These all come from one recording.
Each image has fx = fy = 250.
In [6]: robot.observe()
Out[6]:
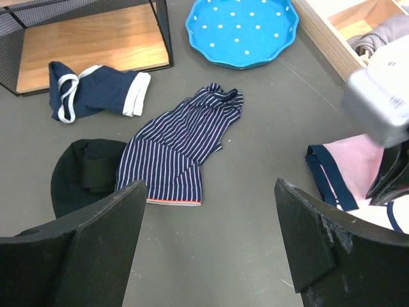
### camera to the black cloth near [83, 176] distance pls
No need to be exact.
0.33m.

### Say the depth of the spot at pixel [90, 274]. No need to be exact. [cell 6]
0.08m.

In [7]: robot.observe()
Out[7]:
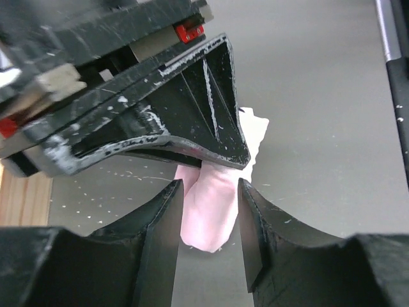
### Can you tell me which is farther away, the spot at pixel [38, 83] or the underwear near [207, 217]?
The underwear near [207, 217].

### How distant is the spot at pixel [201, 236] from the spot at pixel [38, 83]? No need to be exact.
0.13m.

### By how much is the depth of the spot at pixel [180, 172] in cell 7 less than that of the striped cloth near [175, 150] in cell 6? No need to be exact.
0.19m.

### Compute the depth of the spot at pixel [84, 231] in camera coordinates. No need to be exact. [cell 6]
0.08m.

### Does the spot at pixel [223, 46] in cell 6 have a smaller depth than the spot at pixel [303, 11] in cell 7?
No.

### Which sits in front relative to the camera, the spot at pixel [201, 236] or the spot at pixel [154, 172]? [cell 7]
The spot at pixel [201, 236].

